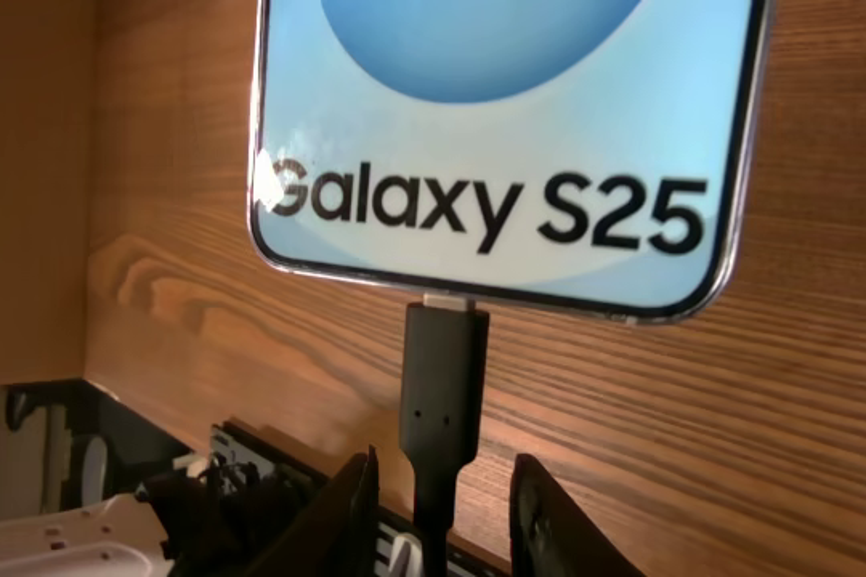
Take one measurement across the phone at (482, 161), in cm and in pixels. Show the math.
Actual span: about 7.0 cm
Opposite edges: (250, 161), (748, 161)
Span in pixels = 748 - 250 = 498 px
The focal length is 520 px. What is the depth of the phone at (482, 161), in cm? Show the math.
Depth = focal length * actual span / span in pixels = 520 * 7.0 / 498 = 7.3 cm
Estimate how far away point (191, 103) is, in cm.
60.8
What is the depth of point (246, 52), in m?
0.54
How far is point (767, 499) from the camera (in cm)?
28.0
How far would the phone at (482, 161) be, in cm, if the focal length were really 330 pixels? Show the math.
Depth = focal length * actual span / span in pixels = 330 * 7.0 / 498 = 4.6 cm
